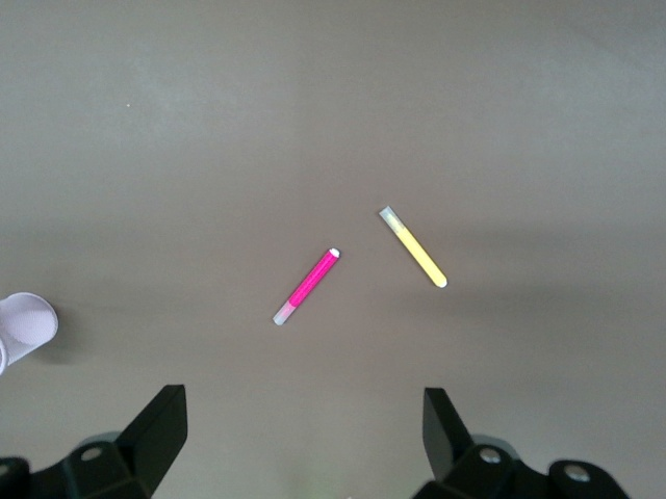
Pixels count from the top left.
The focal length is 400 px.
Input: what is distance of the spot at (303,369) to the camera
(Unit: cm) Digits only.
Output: 58.7
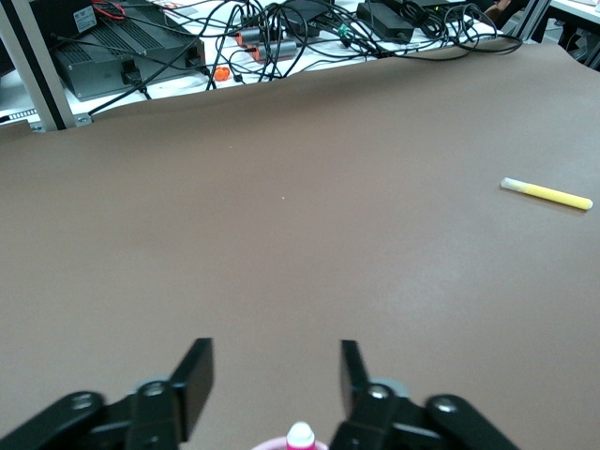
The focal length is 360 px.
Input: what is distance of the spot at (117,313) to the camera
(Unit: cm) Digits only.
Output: 36.3
